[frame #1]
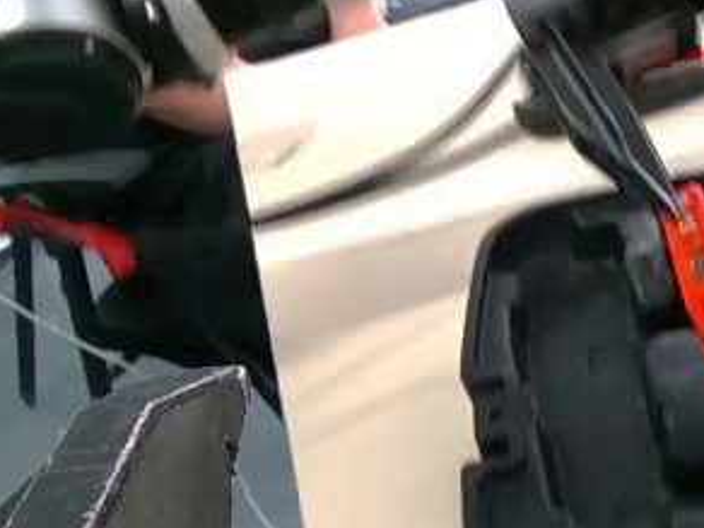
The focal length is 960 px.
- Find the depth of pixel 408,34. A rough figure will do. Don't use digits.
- twenty-six inches
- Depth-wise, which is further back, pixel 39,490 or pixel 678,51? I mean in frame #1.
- pixel 678,51
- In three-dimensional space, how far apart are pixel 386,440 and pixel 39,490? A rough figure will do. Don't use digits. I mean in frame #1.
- ten inches
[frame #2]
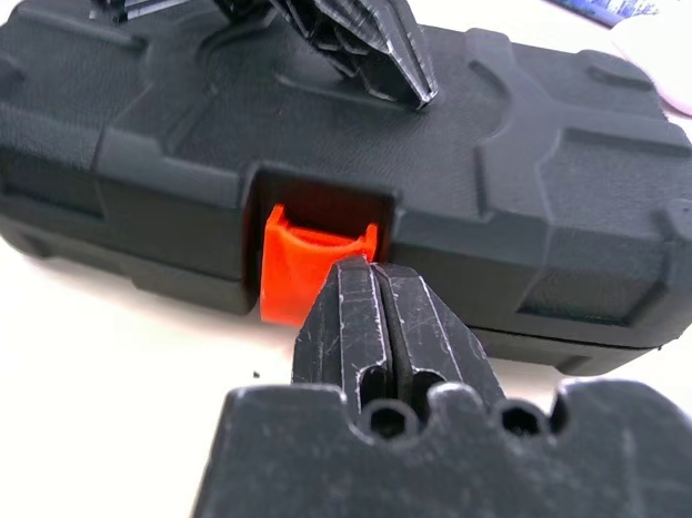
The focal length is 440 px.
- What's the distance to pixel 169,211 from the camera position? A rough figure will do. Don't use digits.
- four inches
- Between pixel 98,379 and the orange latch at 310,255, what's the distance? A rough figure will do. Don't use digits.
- three inches
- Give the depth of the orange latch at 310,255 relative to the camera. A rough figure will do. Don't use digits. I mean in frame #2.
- four inches
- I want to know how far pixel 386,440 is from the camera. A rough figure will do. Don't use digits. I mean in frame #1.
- twelve inches
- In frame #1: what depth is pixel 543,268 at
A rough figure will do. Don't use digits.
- thirteen inches
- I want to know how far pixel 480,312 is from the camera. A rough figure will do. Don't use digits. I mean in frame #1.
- twelve inches
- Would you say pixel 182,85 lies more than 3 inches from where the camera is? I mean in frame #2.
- yes
